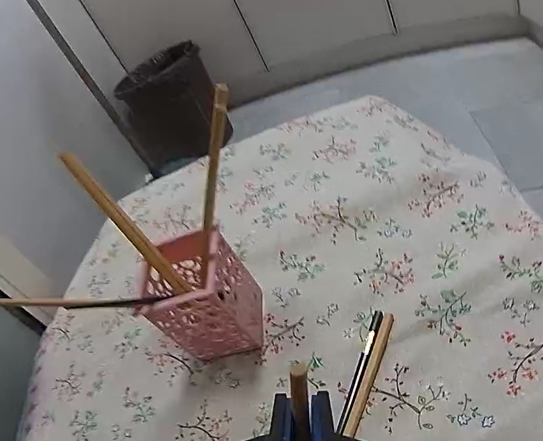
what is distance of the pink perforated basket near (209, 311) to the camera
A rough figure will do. The pink perforated basket near (209, 311) lies at roughly 13 in from the camera.
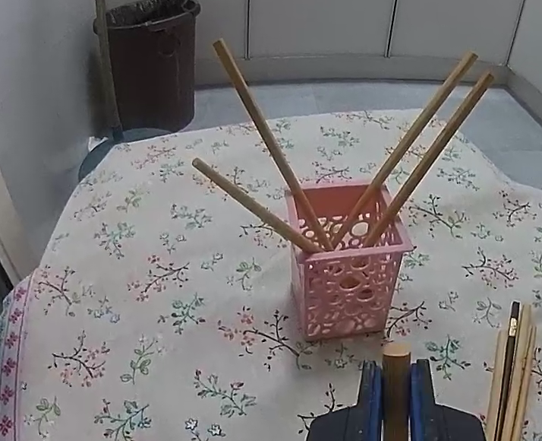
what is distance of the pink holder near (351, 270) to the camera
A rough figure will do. The pink holder near (351, 270) lies at roughly 12 in from the camera.
